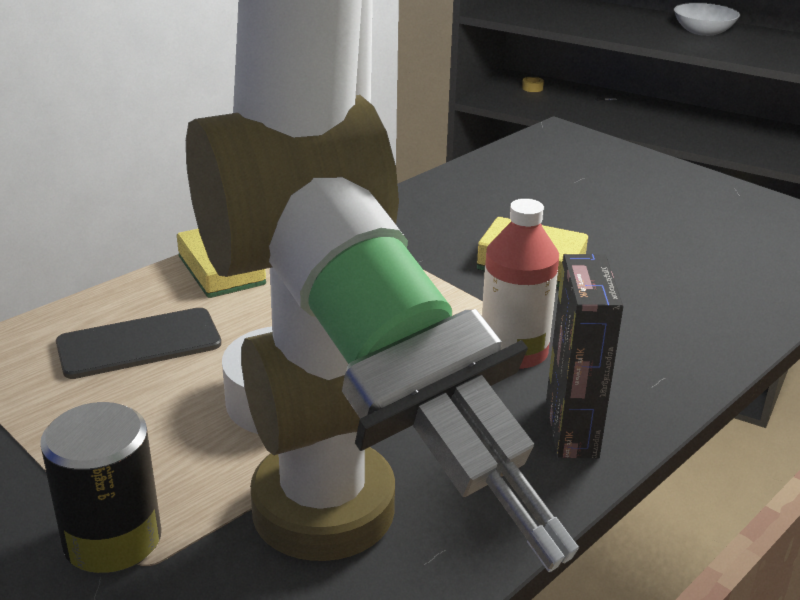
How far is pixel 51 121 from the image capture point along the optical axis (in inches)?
52.47

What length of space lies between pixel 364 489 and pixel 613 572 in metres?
1.225

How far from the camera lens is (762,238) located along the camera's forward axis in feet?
4.070

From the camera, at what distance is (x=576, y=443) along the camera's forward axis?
0.882 meters

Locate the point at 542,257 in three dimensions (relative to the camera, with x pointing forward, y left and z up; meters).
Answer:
(0.946, -0.131, 0.039)

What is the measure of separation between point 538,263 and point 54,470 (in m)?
0.458

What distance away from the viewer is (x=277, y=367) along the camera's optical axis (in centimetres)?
70.9

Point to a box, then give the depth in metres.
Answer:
(583, 354), 0.833 metres

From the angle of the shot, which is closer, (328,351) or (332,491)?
(328,351)

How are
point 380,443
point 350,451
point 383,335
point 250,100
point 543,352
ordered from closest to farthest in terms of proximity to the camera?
point 383,335 → point 250,100 → point 350,451 → point 380,443 → point 543,352

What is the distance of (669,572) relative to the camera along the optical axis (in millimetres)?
1896

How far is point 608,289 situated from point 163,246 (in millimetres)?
894

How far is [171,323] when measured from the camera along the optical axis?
3.417 ft

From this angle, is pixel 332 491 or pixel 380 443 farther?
pixel 380 443

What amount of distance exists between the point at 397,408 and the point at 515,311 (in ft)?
1.632

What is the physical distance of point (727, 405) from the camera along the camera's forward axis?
0.960 m

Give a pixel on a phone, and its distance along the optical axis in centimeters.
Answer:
[136,342], 101.2 centimeters

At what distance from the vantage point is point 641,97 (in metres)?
2.311

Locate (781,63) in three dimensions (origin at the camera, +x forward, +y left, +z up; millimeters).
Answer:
(1936, -718, 445)
